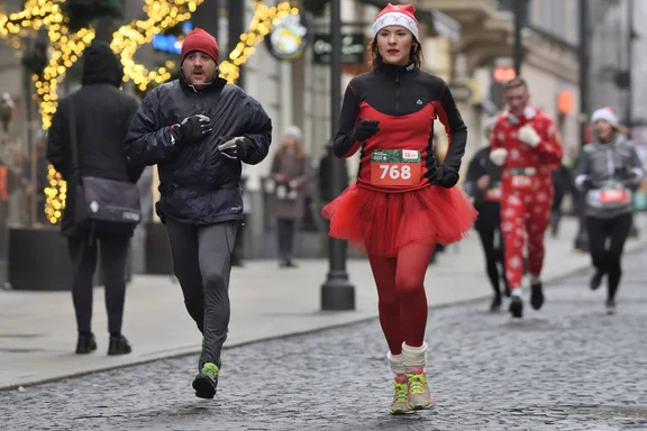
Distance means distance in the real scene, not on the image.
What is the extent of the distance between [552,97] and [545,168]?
4466 centimetres

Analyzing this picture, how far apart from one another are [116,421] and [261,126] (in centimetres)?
167

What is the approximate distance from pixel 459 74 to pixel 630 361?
114 ft

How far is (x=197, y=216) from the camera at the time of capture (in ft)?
29.5

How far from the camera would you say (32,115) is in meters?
19.6

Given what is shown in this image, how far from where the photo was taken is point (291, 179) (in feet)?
82.2

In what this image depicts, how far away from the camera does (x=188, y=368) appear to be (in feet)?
35.5

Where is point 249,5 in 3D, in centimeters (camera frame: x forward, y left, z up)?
(2878, 111, 318)

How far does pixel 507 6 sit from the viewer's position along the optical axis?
46730 mm

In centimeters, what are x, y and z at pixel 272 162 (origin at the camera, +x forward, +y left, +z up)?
(2531, 68, 71)

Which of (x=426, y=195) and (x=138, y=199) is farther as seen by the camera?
(x=138, y=199)

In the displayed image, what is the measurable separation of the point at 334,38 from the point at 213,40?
662 centimetres

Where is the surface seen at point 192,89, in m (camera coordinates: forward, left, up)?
(9.13, 0.63, 0.61)

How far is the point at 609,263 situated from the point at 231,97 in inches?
302

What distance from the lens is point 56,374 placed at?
33.6ft

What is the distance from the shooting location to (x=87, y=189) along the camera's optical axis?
11.2m

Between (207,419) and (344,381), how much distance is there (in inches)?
74.3

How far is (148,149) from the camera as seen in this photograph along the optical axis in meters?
8.99

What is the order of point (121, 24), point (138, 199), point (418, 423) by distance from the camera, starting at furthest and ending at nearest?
point (121, 24), point (138, 199), point (418, 423)

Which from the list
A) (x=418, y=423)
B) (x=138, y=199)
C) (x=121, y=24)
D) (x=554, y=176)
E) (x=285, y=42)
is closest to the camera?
(x=418, y=423)

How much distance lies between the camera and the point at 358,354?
1188 centimetres

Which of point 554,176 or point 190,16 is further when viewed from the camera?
point 554,176

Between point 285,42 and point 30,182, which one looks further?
point 285,42
